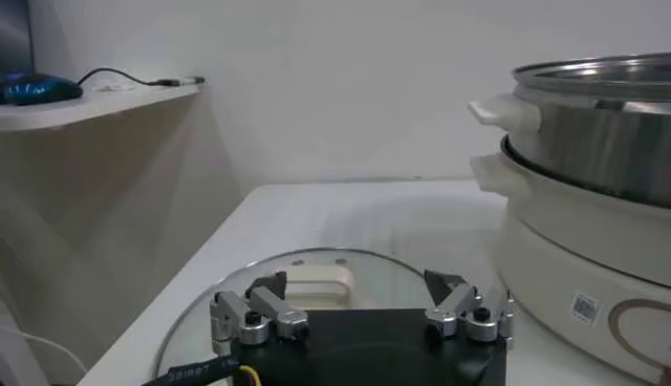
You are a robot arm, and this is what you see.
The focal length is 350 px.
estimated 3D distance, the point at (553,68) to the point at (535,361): 30.7 cm
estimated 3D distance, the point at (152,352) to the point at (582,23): 74.6 cm
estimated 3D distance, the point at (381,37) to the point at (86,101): 46.6 cm
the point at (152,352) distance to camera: 32.6 cm
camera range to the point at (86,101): 47.7 cm
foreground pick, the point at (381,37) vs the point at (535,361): the point at (535,361)
